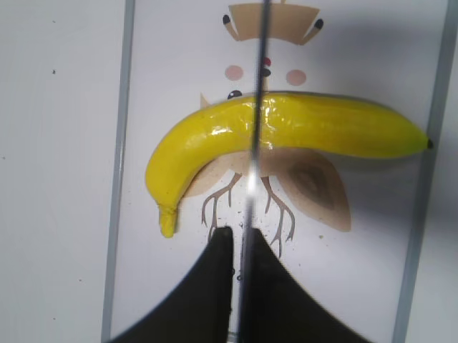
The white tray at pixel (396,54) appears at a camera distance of 21.9 cm.
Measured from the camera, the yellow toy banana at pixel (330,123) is 20.7 cm away.
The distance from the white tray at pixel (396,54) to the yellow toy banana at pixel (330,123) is 6.4 cm.
